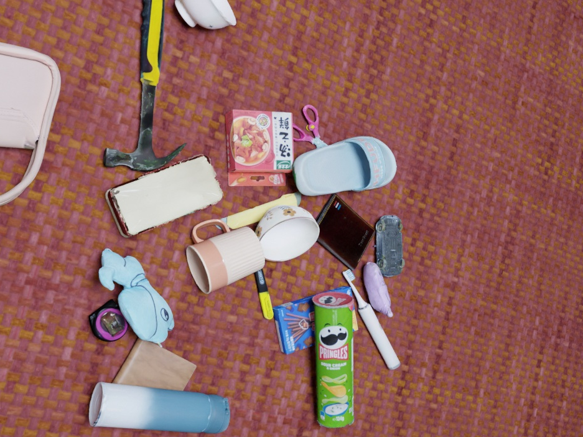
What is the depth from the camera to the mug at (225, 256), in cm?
95.0
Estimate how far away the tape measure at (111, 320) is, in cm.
88.4
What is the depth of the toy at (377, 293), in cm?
108.4
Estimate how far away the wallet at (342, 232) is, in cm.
108.3
